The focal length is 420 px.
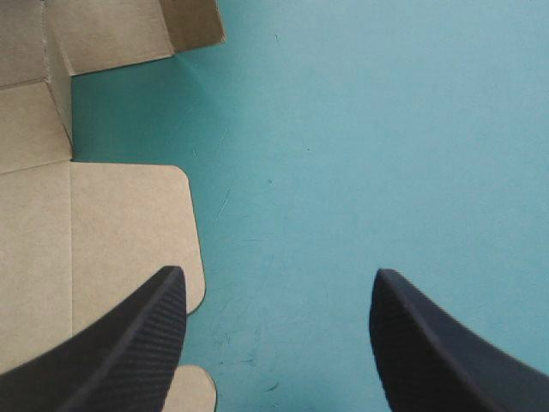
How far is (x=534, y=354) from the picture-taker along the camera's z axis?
0.959ft

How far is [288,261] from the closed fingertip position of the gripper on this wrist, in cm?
20.3

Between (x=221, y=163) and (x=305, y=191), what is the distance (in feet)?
0.250

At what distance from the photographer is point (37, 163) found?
35.4 centimetres

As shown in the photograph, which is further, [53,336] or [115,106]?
[115,106]

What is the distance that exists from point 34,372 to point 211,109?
339mm

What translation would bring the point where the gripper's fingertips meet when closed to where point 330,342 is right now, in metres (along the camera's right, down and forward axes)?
(0.038, 0.077, 0.175)

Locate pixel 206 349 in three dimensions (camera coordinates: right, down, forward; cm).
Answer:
(-4.7, 11.3, 29.5)

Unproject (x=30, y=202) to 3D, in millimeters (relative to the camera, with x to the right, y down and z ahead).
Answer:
(-187, 13, 329)

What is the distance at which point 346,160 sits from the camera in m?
0.366

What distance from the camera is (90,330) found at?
85 mm

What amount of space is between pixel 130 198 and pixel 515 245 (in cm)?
30.2

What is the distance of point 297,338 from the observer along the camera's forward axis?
298 mm

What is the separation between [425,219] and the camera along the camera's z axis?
341mm

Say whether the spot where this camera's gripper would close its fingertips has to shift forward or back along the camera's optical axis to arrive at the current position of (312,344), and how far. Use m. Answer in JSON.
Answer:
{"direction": "forward", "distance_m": 0.174}

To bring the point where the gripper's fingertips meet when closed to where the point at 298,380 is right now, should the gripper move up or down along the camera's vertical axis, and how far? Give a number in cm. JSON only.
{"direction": "down", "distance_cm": 9.8}

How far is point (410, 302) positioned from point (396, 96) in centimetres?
33.3

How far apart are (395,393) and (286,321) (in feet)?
0.685

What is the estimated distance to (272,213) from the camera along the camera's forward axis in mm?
342

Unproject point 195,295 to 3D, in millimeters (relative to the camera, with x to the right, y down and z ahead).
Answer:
(-56, 78, 302)

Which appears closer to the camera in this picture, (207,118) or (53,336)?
(53,336)

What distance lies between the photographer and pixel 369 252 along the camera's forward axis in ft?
1.074

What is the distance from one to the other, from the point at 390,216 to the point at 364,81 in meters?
0.142

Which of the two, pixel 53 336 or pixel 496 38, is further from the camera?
pixel 496 38

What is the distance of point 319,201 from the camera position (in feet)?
1.140
